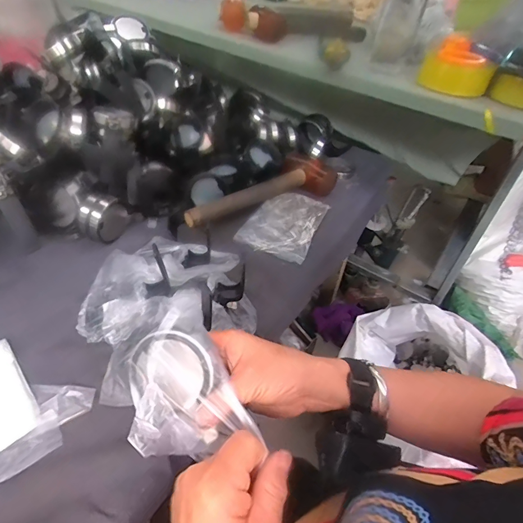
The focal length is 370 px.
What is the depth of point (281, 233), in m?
0.597
